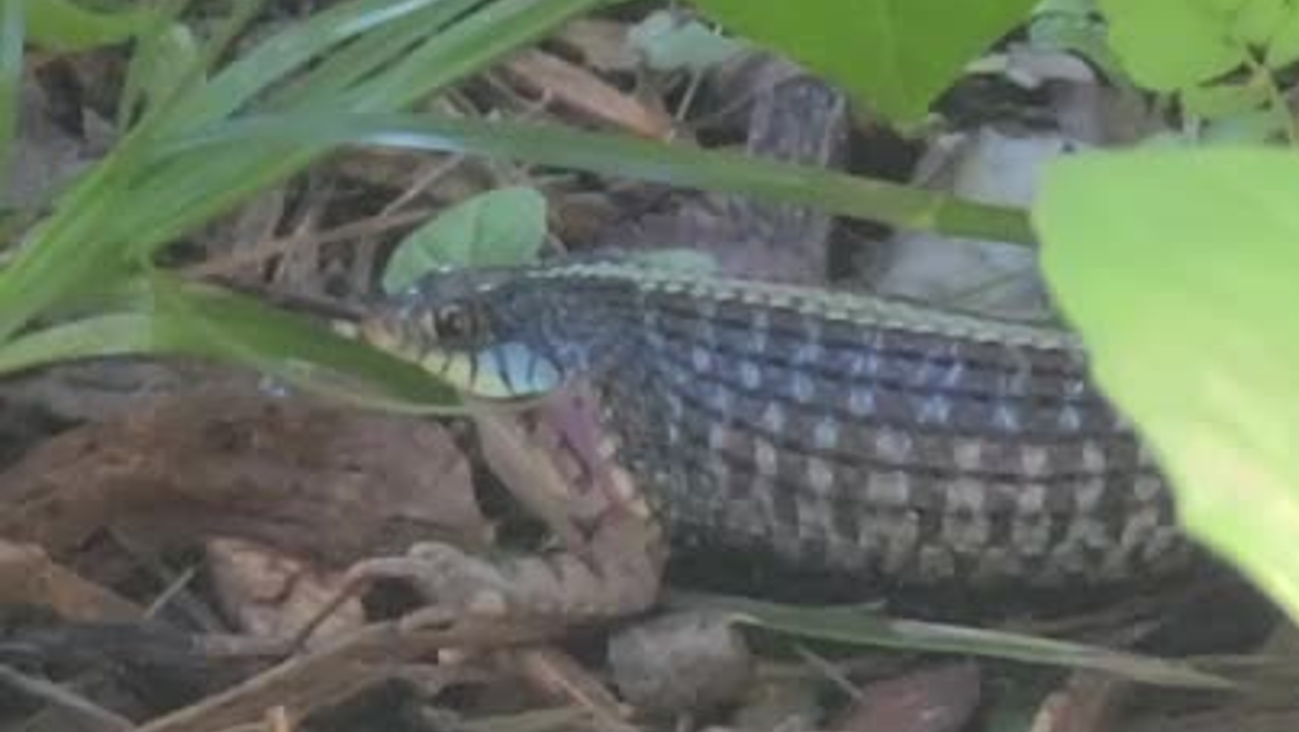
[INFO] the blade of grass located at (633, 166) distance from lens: 0.638 metres.
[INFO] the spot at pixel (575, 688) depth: 0.681 metres.
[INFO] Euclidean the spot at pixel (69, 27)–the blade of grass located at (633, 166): 0.090 metres.
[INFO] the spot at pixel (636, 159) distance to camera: 0.637 metres.
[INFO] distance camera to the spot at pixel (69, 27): 0.677 metres.
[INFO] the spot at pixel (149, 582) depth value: 0.691 metres.
